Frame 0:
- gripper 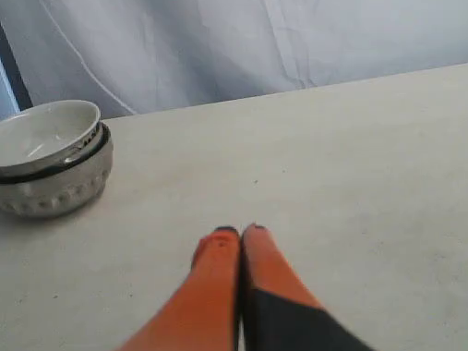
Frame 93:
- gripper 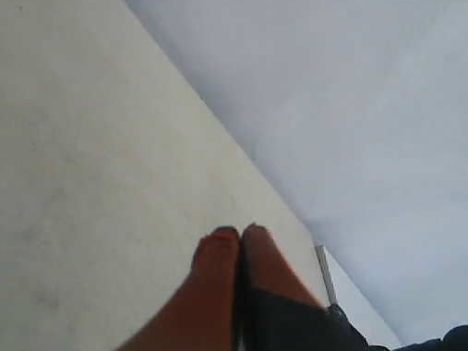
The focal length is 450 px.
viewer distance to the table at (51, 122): 15.5 inches
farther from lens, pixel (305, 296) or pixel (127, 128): pixel (127, 128)
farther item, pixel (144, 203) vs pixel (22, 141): pixel (144, 203)
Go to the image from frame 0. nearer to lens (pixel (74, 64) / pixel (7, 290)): pixel (7, 290)
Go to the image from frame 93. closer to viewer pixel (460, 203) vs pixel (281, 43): pixel (281, 43)
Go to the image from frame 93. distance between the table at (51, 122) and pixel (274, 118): 20.7 inches
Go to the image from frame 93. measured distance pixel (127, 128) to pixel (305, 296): 17.9 inches
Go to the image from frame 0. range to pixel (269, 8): 26.7 inches
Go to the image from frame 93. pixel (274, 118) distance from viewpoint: 33.8 inches
